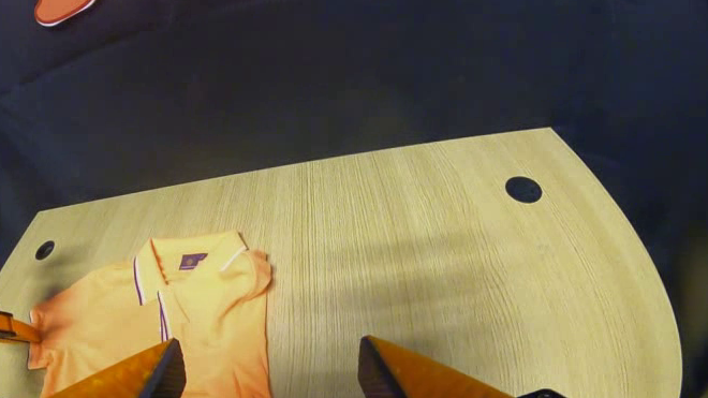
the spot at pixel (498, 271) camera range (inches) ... 14.9
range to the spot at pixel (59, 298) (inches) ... 14.4
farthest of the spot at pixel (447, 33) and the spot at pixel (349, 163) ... spot at pixel (349, 163)
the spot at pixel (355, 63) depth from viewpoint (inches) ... 16.9
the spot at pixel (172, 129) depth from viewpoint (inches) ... 18.4
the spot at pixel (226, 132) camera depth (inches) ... 19.3
